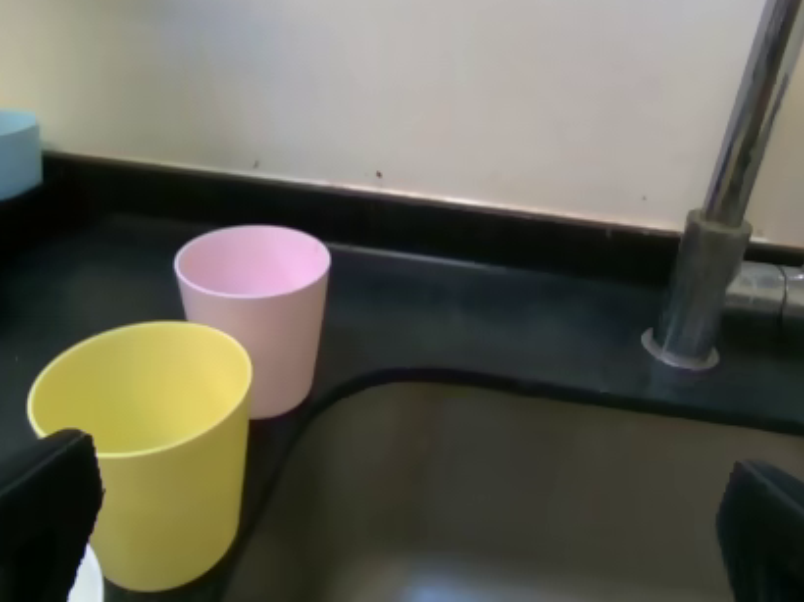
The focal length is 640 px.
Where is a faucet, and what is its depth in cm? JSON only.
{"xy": [718, 285], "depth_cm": 35.3}
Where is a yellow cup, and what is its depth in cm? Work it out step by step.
Location: (148, 385)
Edges: (110, 332), (221, 556)
Size in pixels = √((221 − 110)² + (556 − 332)²) = 250 px
Real size ≈ 9.3 cm
Distance from the camera = focal length × real size ÷ size in pixels = 640 × 9.3 ÷ 250 = 23.8 cm
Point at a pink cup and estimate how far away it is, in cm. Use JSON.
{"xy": [251, 269], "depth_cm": 33.0}
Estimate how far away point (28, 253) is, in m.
0.436
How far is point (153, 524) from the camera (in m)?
0.209
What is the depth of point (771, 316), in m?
0.362
